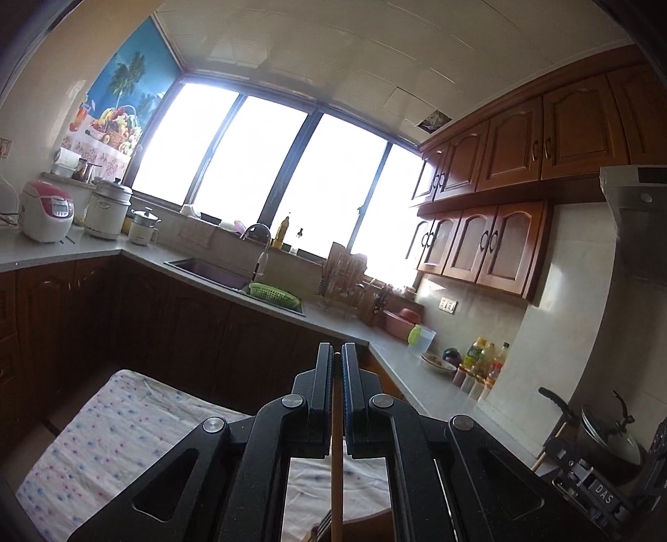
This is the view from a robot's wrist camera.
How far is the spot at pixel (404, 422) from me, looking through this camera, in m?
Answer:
Relative to the camera, the spot at pixel (404, 422) sits at a depth of 0.06 m.
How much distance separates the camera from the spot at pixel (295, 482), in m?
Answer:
The distance between the lens and the spot at pixel (295, 482) is 0.32 m.
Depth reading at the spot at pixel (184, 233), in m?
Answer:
In this image, the depth of the spot at pixel (184, 233) is roughly 1.51 m.
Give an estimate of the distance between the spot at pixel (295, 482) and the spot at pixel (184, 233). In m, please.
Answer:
The vector from the spot at pixel (295, 482) to the spot at pixel (184, 233) has a length of 1.67 m.
